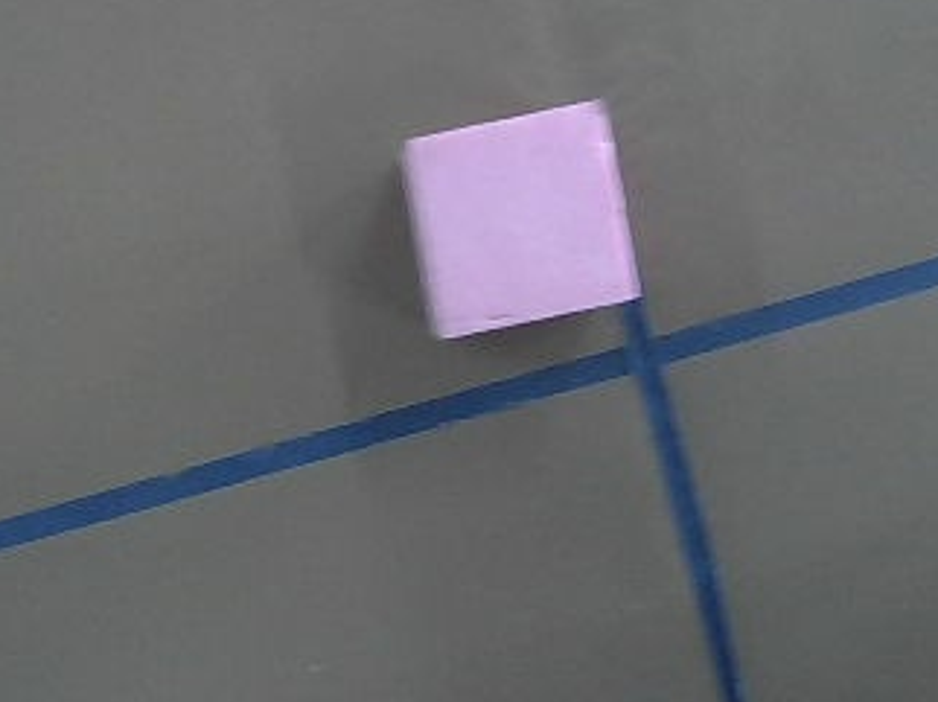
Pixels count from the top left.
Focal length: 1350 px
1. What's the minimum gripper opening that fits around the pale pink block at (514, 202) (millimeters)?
61 millimeters.
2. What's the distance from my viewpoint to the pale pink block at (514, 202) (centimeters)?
39.2 centimeters.
